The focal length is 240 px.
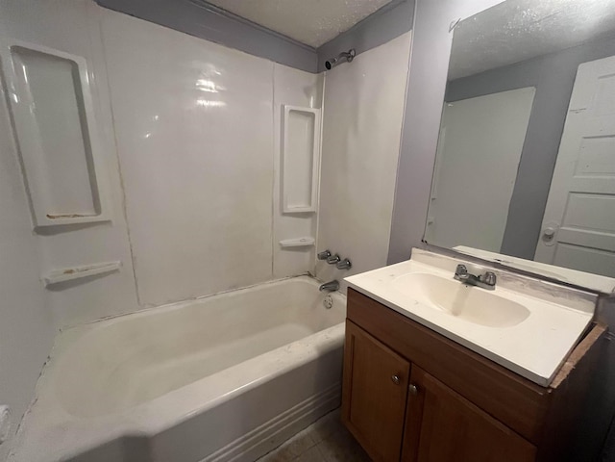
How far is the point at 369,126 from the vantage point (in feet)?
4.69

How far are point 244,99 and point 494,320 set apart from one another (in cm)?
168

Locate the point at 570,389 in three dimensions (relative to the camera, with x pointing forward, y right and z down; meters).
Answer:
(0.61, 0.66, 0.39)

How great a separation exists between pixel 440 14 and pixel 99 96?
1.59 m

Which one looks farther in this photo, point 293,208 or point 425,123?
point 293,208

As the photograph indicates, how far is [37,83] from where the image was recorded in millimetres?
1019

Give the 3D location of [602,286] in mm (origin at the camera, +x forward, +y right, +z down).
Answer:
(762, 918, 172)

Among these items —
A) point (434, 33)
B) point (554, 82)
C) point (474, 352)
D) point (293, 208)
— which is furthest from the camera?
point (293, 208)

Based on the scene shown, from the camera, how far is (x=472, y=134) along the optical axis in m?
1.04

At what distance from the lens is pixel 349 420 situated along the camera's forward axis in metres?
1.07

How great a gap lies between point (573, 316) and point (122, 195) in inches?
75.3

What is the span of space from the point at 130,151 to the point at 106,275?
26.0 inches

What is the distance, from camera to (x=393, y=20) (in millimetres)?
1233

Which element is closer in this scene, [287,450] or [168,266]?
[287,450]

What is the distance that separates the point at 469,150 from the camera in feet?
3.49

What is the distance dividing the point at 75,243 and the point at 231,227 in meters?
0.76

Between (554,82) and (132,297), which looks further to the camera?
(132,297)

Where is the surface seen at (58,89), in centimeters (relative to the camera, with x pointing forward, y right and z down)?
(106, -108, -61)

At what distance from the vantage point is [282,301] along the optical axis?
1886mm

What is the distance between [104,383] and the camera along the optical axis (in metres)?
1.18

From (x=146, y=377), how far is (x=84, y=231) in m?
0.85

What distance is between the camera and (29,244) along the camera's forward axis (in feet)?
3.31

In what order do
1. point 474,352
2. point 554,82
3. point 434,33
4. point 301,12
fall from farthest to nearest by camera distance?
point 301,12 → point 434,33 → point 554,82 → point 474,352
